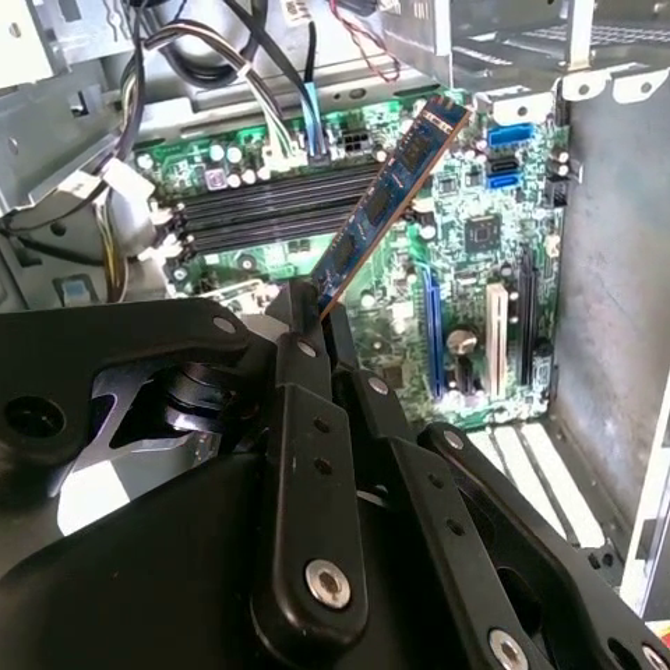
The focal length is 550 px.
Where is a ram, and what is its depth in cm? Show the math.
Position in the image: (392, 187)
Edge pixels: (320, 293), (454, 101)
Apparent size = √((454 - 320)² + (293 - 101)²) = 234 px
Actual size ≈ 5.8 cm
Distance = focal length · actual size / apparent size = 550 · 5.8 / 234 = 13.6 cm
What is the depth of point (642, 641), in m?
0.079
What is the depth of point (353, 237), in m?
0.150
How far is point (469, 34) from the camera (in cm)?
28.8
